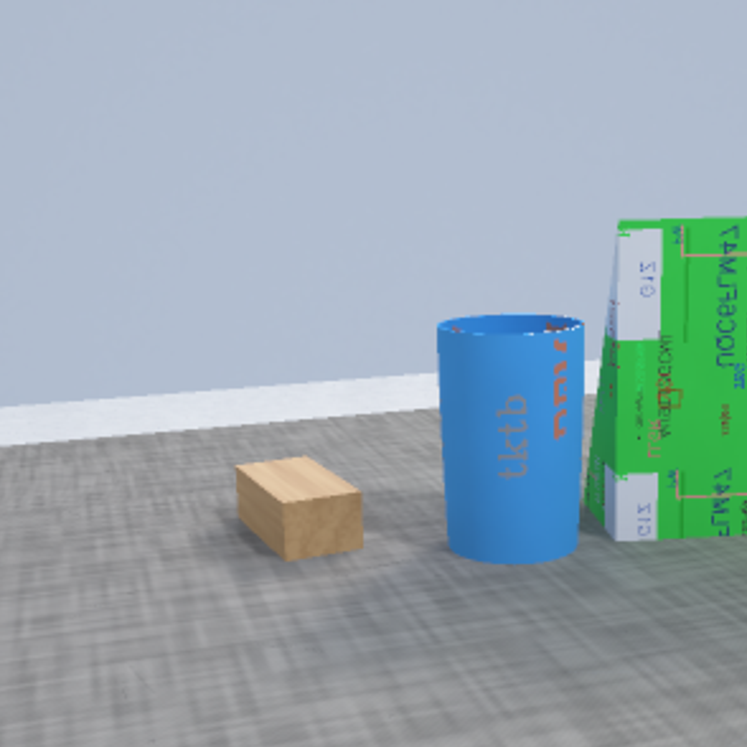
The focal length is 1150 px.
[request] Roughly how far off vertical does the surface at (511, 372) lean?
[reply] Approx. 1°
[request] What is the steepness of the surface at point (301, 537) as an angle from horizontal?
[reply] Approx. 90°
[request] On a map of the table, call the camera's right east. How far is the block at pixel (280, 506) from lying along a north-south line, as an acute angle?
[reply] Approx. 22°
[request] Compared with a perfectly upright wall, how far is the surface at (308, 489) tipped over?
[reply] Approx. 88°
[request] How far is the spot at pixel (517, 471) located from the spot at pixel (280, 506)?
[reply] Approx. 8.6 centimeters
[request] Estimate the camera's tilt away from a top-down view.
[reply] Approx. 80°
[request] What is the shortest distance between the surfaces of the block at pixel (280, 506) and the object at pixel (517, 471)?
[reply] Approx. 3.1 centimeters
